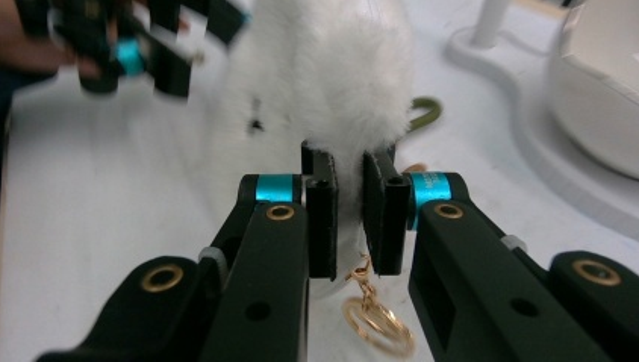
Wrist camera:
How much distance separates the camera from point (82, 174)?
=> 234 mm
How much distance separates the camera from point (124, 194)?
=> 219 mm
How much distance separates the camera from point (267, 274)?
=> 56 mm
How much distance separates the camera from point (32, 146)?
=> 258 mm
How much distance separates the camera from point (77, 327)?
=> 165 mm
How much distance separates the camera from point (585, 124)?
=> 171 mm
